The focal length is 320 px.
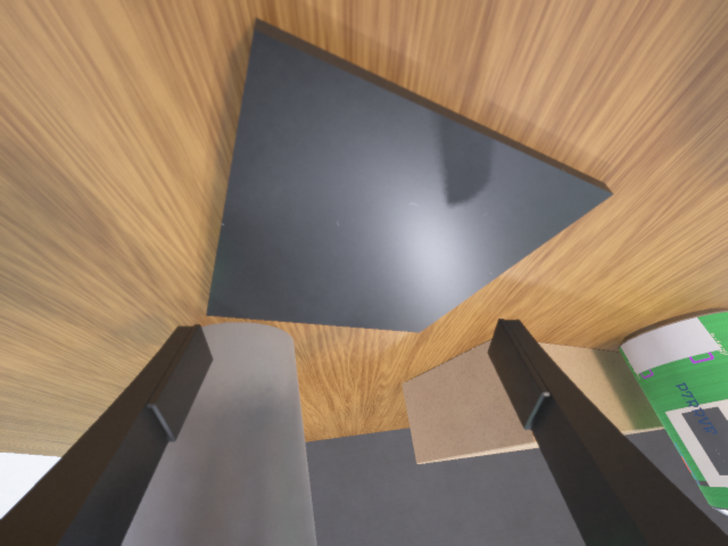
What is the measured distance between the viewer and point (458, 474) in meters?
0.52

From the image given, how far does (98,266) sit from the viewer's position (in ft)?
0.32

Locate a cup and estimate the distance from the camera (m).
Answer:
(236, 453), 0.110 m

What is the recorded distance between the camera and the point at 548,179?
3.31 inches

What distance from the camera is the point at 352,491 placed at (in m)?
0.50

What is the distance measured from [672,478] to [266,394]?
2.422 ft

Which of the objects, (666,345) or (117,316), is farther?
(666,345)

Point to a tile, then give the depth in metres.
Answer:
(372,198), 0.082 metres

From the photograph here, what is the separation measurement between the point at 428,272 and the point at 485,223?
2.8 cm

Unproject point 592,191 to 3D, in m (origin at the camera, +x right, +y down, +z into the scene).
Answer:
(0.065, -0.023, 0.090)

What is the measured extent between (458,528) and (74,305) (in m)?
0.58

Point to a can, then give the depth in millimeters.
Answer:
(688, 390), 197 millimeters

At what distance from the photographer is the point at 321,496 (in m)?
0.50

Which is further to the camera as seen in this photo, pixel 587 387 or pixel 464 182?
pixel 587 387

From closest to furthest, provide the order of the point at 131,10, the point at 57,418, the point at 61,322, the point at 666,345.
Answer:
the point at 131,10 → the point at 61,322 → the point at 666,345 → the point at 57,418

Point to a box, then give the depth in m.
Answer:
(485, 415), 0.197 m

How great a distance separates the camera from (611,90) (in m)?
0.07

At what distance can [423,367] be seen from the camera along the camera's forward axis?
0.795ft

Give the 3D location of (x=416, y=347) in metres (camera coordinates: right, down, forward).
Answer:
(0.034, 0.047, 0.200)

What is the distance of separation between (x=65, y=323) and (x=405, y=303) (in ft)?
0.44

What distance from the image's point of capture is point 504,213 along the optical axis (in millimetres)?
94
